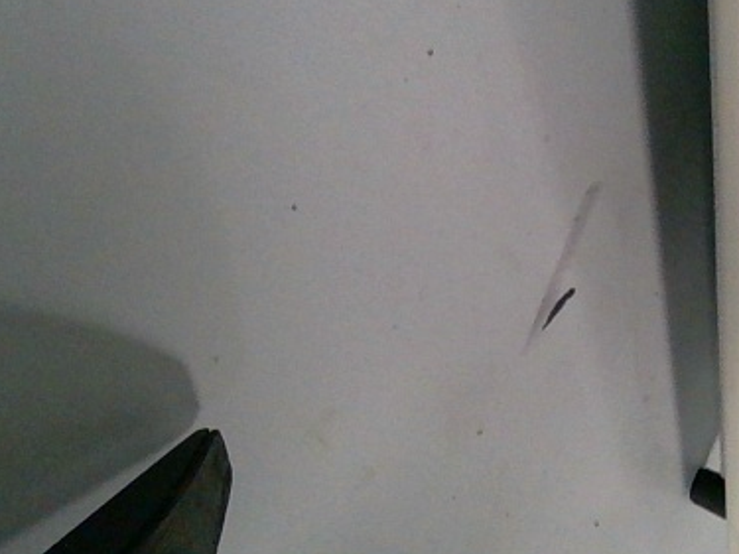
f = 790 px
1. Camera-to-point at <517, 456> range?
18.2 cm
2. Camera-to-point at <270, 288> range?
10.7 cm
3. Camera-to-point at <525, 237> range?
15.6 cm
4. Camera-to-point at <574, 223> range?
17.2 cm
